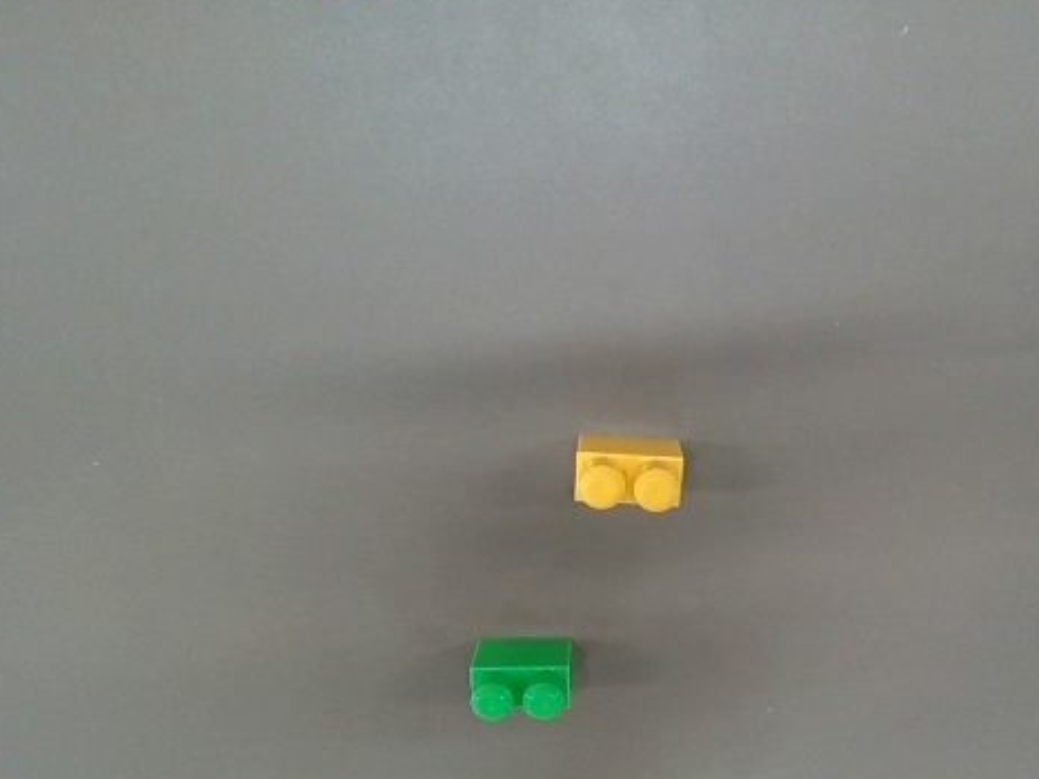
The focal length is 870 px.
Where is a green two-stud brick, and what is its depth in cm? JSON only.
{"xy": [517, 673], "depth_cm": 54.6}
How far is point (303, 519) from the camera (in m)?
0.54
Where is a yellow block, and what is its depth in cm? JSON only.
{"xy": [621, 470], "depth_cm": 49.9}
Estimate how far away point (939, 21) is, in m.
0.47
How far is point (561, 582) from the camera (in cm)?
56.7
